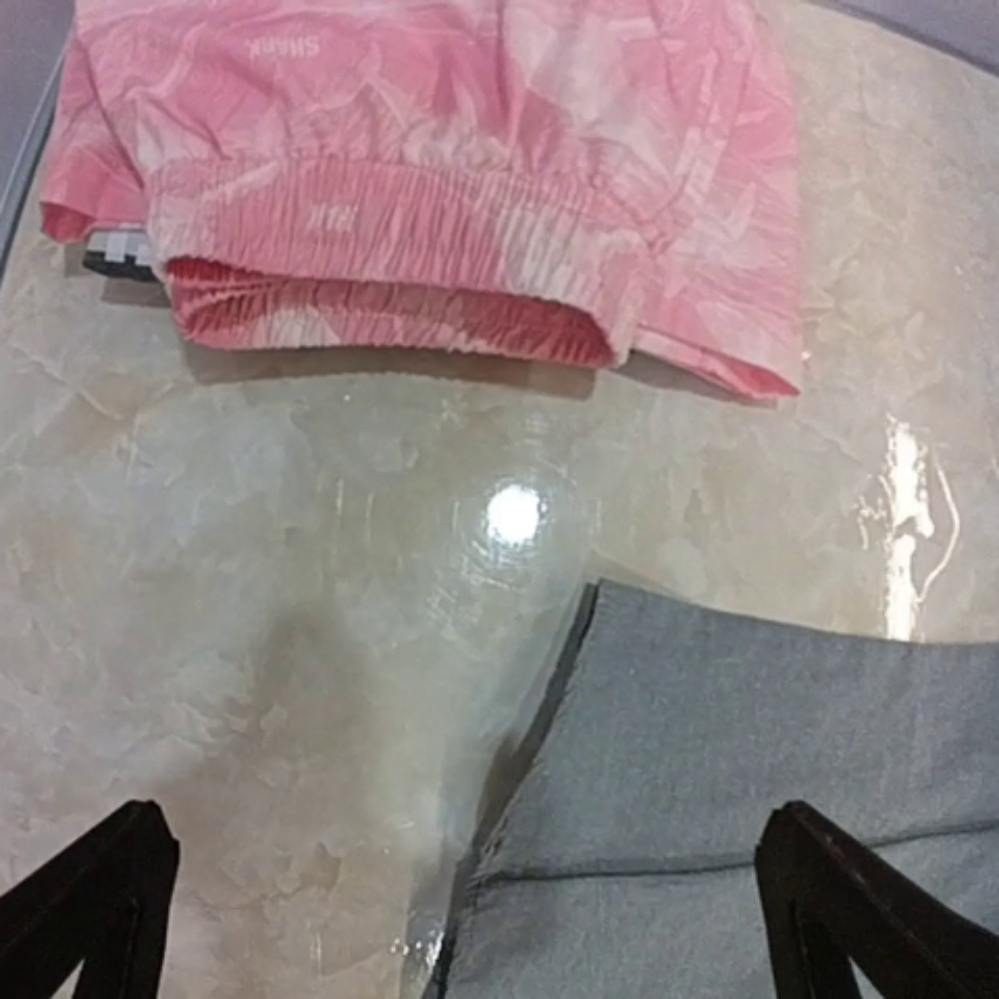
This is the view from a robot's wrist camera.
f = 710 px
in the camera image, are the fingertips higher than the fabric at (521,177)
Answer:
No
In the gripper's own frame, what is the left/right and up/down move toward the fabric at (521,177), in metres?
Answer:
Right: 0.017 metres; up: 0.088 metres
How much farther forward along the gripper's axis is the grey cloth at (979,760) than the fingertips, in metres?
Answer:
About 0.123 metres
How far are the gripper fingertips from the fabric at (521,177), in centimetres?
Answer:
About 18.8 centimetres
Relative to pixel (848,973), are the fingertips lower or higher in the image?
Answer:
Higher
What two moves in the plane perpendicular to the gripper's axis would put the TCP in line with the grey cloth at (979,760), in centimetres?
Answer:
Right: 24.9 centimetres; down: 14.3 centimetres
